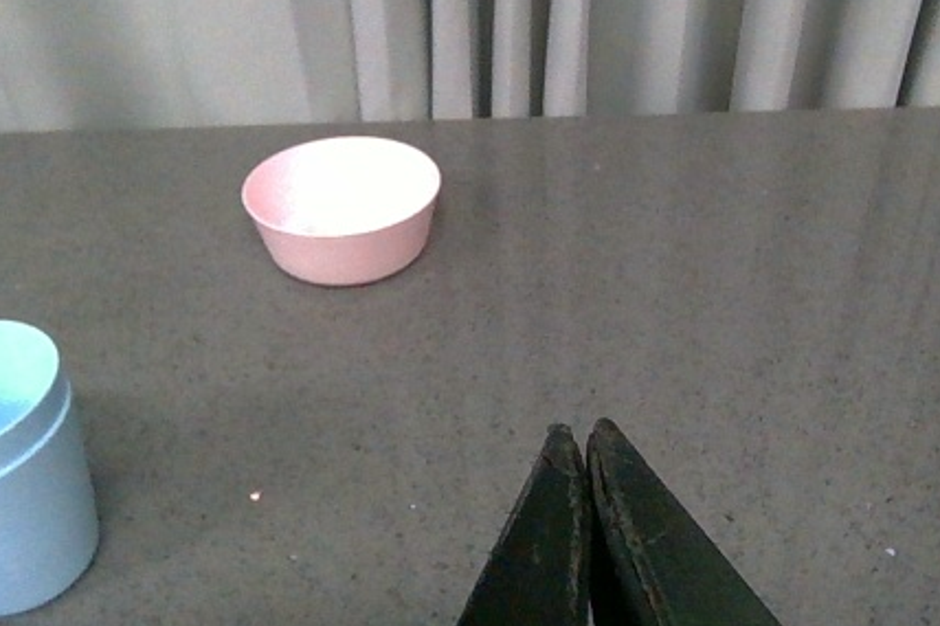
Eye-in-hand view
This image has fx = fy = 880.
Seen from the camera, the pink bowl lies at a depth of 58cm.
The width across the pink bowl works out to 11cm.
